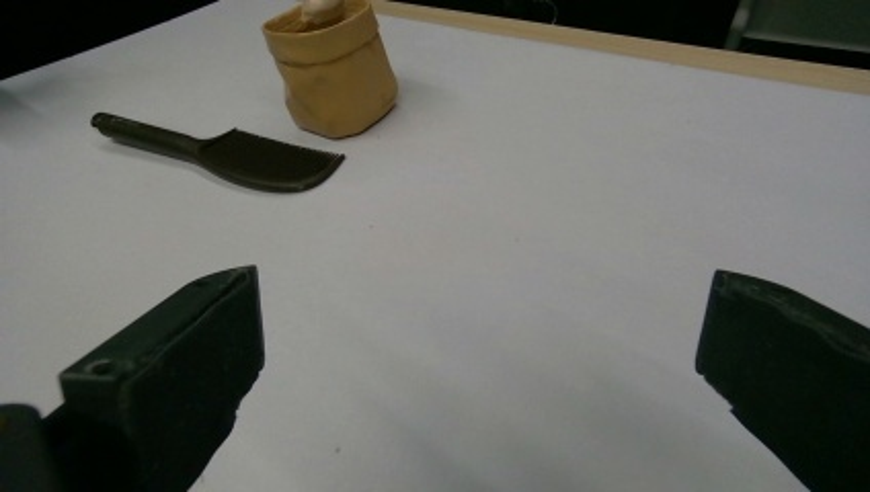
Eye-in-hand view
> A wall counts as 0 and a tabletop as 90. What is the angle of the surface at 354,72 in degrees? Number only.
3
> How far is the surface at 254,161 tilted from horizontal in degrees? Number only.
4
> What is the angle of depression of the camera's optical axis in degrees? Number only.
45
